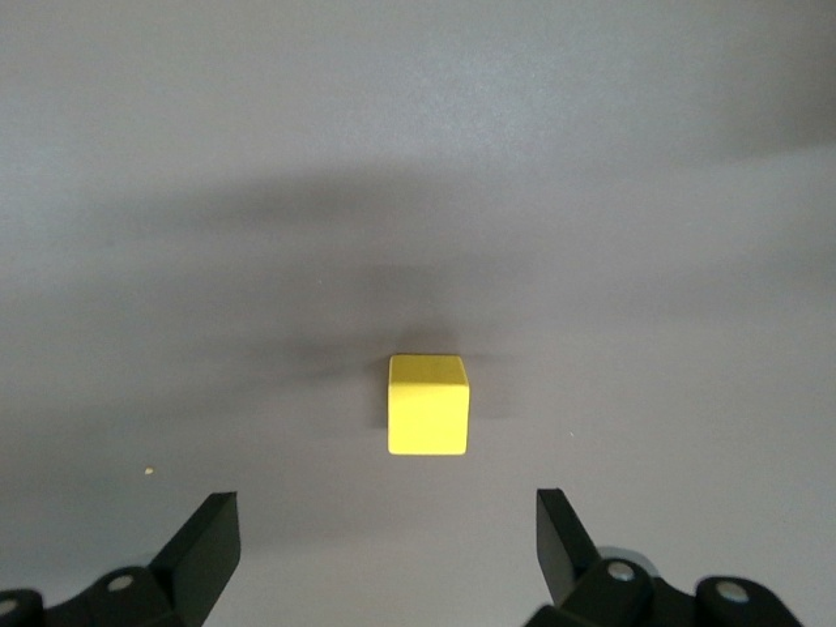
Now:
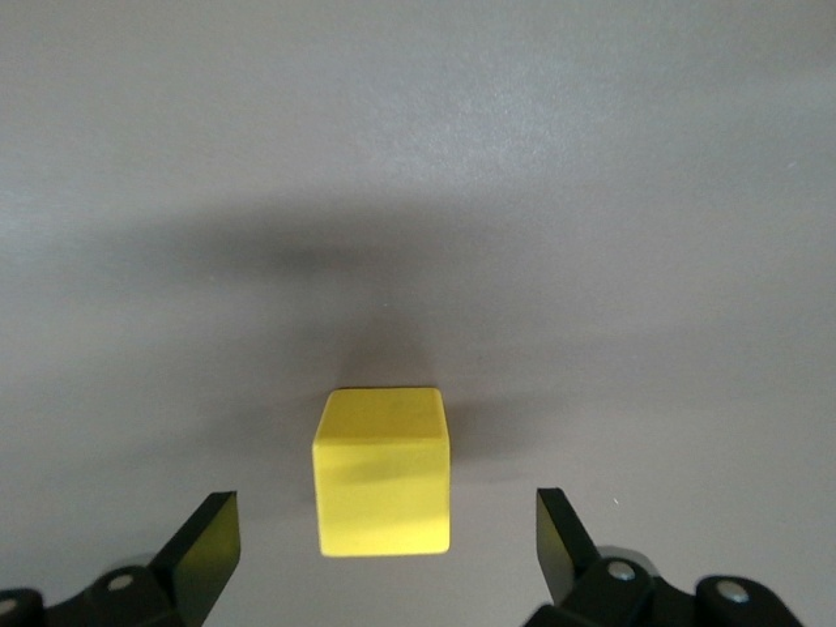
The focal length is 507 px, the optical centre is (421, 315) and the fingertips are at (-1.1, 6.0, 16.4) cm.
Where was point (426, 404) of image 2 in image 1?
[454, 365]
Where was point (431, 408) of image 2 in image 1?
[457, 368]
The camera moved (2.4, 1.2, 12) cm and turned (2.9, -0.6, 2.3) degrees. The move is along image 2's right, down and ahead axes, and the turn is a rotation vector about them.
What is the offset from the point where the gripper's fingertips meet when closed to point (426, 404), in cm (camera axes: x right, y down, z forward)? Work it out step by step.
Same point in image 1: (454, 365)
Lens distortion: small
Corrected for the turn = (454, 365) rotated by (-2.9, 0.6, -2.3) degrees = (462, 390)
Shift in x = 462 - 426 = 36 px
Pixels from centre = 462 - 421 = 41 px
Depth = (focal length * move right - pixels from centre * move ahead) / shift = (507 * 2.4 - 41 * 12) / 36 = (1216.8 - 492) / 36 = 724.8 / 36 = 20.1 cm
Right of the camera = (x - centre x) * depth / focal length = (426 - 421) * 20.1 / 507 = 0.2 cm
Down from the camera = (y - centre y) * depth / focal length = (404 - 315) * 20.1 / 507 = 3.5 cm
Offset = (right, down, depth) - fingertips = (0.2, 3.5, 20.1) - (-1.1, 6.0, 16.4) = (1.3, -2.5, 3.7) cm
Between the fingers? no
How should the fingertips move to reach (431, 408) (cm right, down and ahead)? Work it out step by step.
Same point in image 1: (457, 368)
Lens distortion: small
Corrected for the turn = (457, 368) rotated by (-2.9, 0.6, -2.3) degrees = (465, 393)
Shift in x = 465 - 431 = 34 px
Pixels from centre = 465 - 421 = 44 px
Depth = (focal length * move right - pixels from centre * move ahead) / shift = (507 * 2.4 - 44 * 12) / 34 = (1216.8 - 528) / 34 = 688.8 / 34 = 20.3 cm
Right of the camera = (x - centre x) * depth / focal length = (431 - 421) * 20.3 / 507 = 0.4 cm
Down from the camera = (y - centre y) * depth / focal length = (408 - 315) * 20.3 / 507 = 3.7 cm
Offset = (right, down, depth) - fingertips = (0.4, 3.7, 20.3) - (-1.1, 6.0, 16.4) = (1.5, -2.3, 3.9) cm
Between the fingers? no
